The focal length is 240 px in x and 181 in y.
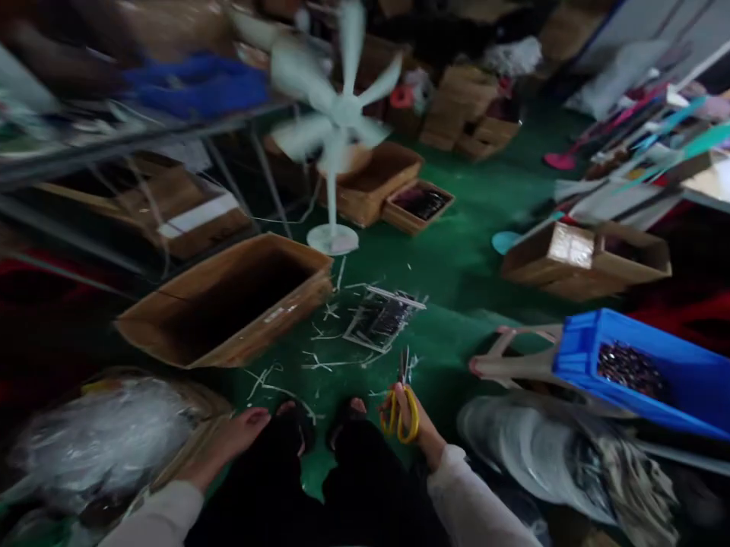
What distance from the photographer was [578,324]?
82.8cm

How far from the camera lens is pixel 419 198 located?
56.11 inches

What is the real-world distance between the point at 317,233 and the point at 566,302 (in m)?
1.70

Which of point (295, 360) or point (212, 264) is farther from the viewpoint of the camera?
point (295, 360)

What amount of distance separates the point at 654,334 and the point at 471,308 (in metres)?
0.74

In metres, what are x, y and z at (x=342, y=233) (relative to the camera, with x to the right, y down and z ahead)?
(-0.133, -0.326, 1.456)

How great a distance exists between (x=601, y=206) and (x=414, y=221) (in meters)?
1.03

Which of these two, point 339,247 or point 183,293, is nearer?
point 183,293

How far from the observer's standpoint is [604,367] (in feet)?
2.56

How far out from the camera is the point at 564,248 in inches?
45.94

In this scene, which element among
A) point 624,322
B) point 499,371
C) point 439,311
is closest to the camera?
point 624,322

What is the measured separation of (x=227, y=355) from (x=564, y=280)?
5.815ft

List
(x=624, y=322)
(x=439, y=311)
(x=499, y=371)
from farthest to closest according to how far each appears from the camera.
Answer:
(x=439, y=311)
(x=499, y=371)
(x=624, y=322)

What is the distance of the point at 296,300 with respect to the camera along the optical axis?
3.051 feet

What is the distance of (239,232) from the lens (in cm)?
132.8

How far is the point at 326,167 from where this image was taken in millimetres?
947

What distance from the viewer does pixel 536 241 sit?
4.276 ft

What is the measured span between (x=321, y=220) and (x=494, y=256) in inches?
50.09

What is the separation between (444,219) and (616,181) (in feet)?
2.96

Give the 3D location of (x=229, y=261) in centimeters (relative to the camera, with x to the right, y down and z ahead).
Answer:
(-51.8, -6.4, 93.1)

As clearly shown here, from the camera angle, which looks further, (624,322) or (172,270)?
(172,270)

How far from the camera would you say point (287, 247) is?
0.95 meters

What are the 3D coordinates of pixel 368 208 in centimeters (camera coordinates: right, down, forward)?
(1.9, -47.7, 133.7)
